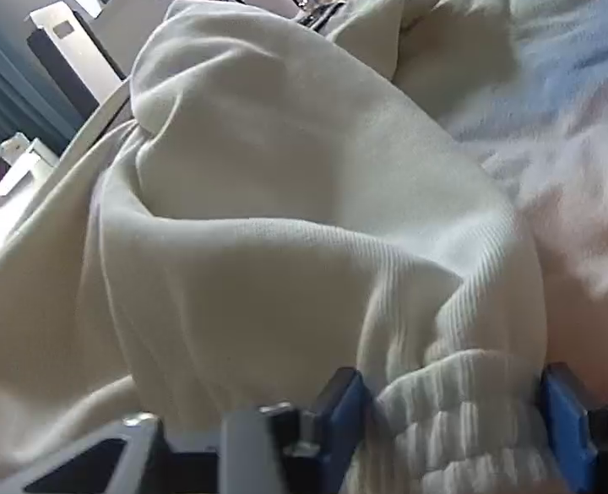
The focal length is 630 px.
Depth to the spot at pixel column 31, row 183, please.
I'd say 179.0 centimetres.
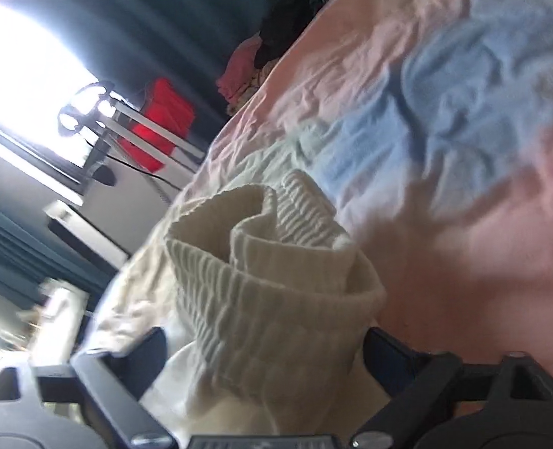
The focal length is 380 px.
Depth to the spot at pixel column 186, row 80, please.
I'd say 157.7 centimetres.
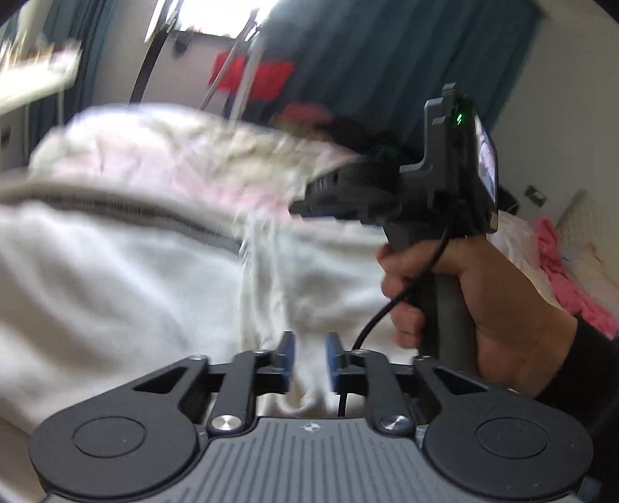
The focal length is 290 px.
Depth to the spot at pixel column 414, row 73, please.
I'd say 145.9 centimetres.
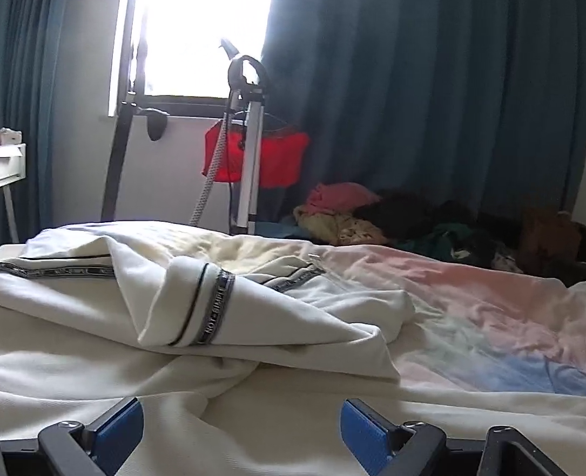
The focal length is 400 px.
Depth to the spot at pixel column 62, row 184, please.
I'd say 176.0 centimetres.
